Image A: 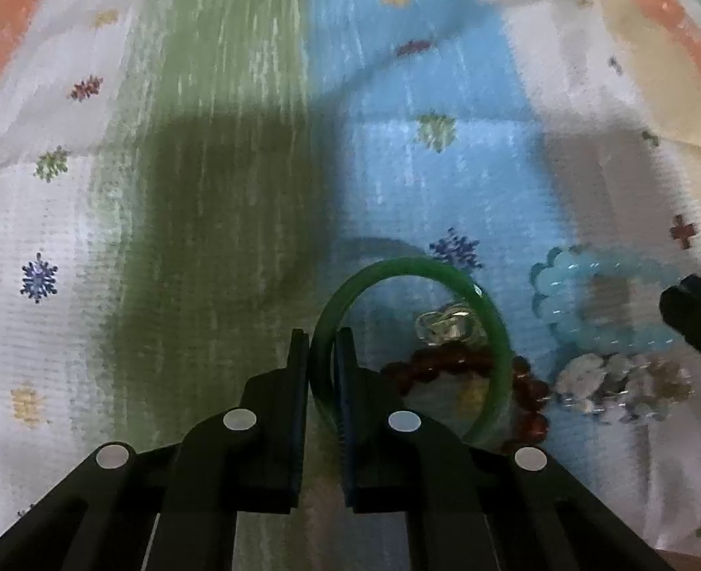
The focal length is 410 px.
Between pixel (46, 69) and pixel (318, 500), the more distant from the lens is pixel (46, 69).
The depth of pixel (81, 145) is 6.4 inches.
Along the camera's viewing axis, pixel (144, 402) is 5.4 inches out.
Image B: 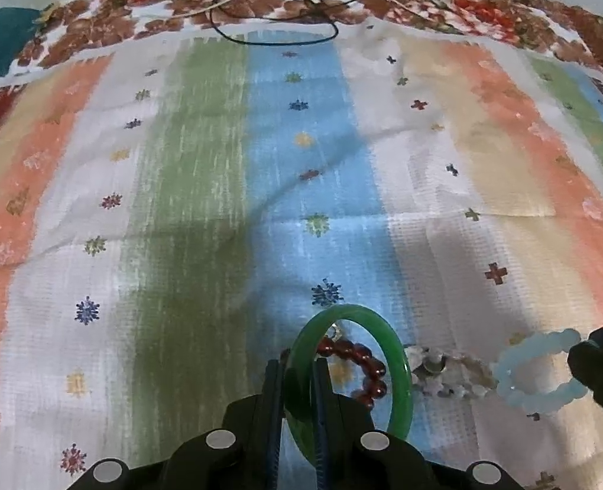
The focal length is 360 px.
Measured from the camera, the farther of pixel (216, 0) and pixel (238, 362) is pixel (216, 0).
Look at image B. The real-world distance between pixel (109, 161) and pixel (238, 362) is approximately 10.0 inches.
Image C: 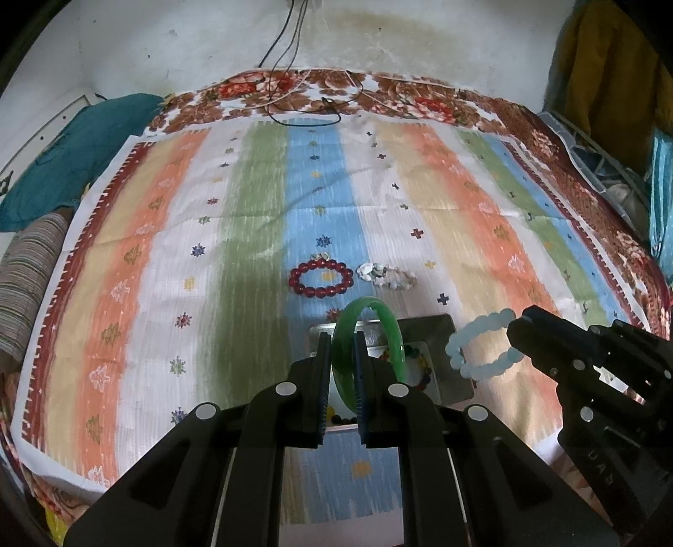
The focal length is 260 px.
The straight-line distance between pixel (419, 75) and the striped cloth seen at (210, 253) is 39.1 inches.
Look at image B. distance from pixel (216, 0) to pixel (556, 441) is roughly 30.9 inches
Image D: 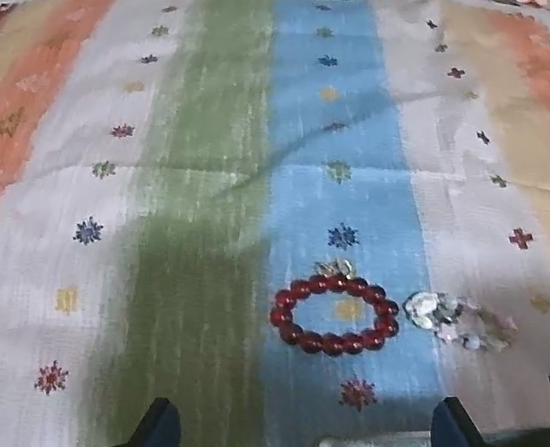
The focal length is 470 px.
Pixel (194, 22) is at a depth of 20.1 inches.
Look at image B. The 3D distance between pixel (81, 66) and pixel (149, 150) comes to 12.2 inches.
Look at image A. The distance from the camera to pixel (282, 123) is 6.8 inches.
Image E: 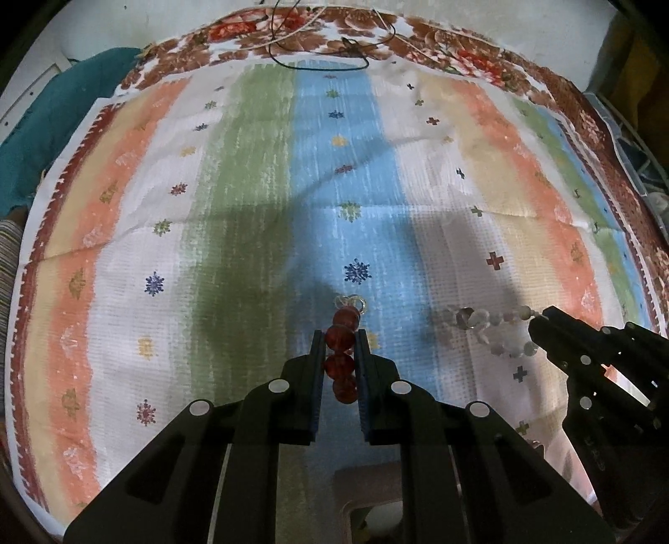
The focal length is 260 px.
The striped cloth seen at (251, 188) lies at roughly 9.3 inches from the camera.
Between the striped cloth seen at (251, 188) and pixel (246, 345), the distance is 6.0 inches.
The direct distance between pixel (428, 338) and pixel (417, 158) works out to 7.9 inches.
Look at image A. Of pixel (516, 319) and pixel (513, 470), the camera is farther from pixel (516, 319).
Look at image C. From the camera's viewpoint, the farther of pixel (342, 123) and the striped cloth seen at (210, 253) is pixel (342, 123).
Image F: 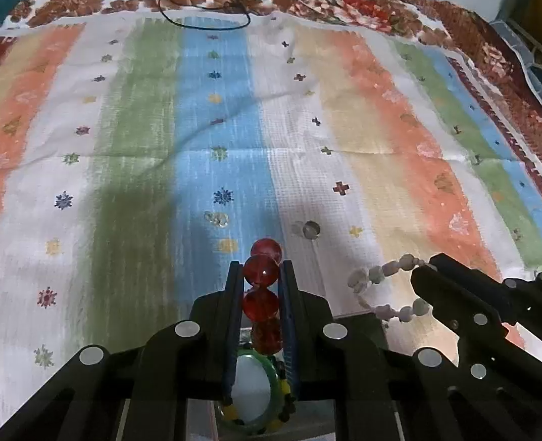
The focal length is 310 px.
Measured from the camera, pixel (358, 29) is 25.2 inches away.
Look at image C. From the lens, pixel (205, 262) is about 12.6 inches away.
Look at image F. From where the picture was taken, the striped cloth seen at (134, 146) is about 13.6 inches away.
